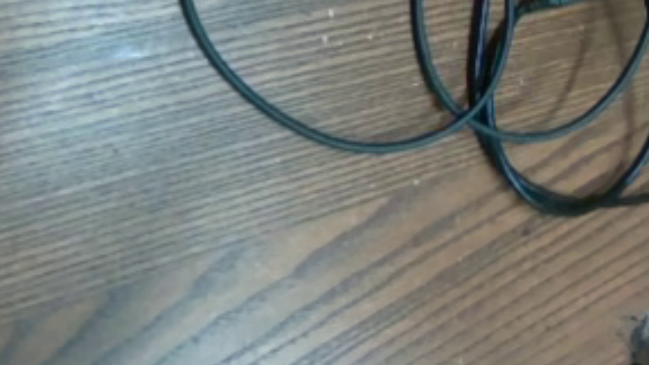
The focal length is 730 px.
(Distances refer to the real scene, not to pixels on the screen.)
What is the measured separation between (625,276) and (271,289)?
0.605 ft

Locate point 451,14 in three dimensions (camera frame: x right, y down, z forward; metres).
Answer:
(0.054, -0.072, 0.313)

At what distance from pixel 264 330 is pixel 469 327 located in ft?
0.318

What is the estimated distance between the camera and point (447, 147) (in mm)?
320

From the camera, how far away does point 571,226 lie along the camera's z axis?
0.354 m

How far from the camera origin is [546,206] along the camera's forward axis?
13.51 inches

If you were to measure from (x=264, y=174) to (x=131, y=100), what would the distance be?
59 mm

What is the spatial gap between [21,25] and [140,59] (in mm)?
43

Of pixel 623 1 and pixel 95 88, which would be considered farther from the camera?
pixel 623 1

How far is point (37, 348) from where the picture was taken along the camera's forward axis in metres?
0.259

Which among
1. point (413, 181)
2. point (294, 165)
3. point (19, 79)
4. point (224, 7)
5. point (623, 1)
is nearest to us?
point (19, 79)

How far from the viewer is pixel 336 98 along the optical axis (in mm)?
295

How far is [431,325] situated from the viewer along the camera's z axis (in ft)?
1.077

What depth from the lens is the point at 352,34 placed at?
294mm

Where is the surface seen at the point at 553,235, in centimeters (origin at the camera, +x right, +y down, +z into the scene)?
(10.5, 2.4, 35.0)

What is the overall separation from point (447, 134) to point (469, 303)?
0.250ft

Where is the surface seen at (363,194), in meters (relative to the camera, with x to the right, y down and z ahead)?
(0.016, 0.005, 0.306)

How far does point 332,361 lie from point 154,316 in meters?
0.078

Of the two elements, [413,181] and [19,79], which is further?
[413,181]

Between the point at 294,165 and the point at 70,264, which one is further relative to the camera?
the point at 294,165

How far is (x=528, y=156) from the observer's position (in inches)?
13.34

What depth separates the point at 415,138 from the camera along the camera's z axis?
0.311 metres

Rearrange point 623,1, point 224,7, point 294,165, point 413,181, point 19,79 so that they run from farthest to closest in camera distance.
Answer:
point 623,1 → point 413,181 → point 294,165 → point 224,7 → point 19,79
